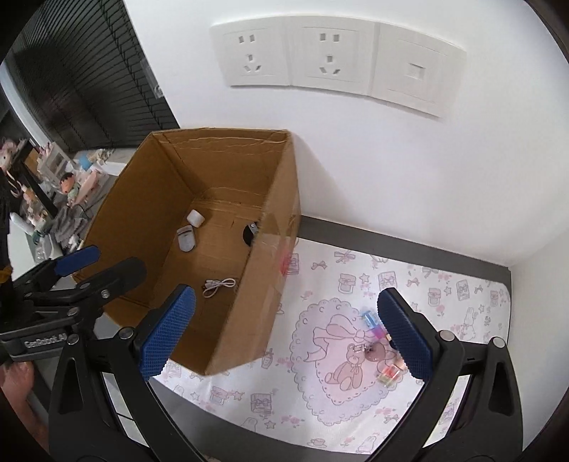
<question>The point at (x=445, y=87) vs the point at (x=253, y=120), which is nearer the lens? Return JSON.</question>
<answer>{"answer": "point at (x=445, y=87)"}</answer>
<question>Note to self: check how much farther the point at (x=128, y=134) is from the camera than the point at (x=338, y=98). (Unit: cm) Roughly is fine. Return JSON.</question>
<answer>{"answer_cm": 24}</answer>
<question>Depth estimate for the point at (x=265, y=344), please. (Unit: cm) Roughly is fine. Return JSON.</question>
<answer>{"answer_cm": 33}</answer>
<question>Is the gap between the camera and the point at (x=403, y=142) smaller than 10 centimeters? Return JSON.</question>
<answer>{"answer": false}</answer>
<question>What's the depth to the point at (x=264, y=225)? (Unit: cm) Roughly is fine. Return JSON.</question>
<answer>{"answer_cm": 21}</answer>
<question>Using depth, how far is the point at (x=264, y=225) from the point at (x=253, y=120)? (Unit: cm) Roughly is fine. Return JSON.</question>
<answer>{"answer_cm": 16}</answer>
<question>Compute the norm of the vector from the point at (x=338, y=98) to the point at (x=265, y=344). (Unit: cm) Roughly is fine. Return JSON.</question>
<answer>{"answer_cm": 37}</answer>
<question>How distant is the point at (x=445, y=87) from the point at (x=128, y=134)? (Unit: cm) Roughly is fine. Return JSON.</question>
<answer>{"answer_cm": 68}</answer>
